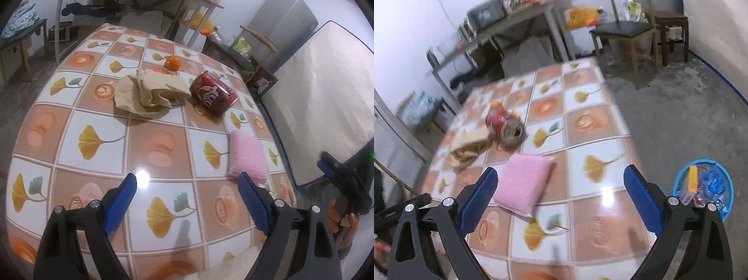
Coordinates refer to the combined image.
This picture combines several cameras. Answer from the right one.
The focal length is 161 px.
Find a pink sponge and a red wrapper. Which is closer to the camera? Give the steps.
Pink sponge: pixel (523, 184), depth ≈ 22.7 cm
Red wrapper: pixel (505, 125), depth ≈ 30.8 cm
Comparison: 22.7 < 30.8
Answer: pink sponge
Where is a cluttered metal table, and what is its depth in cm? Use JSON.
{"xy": [505, 22], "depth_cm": 79.0}
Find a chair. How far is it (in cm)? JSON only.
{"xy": [626, 31], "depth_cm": 83.7}
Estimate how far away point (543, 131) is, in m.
0.34
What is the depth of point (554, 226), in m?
0.20
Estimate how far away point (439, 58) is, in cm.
103.6
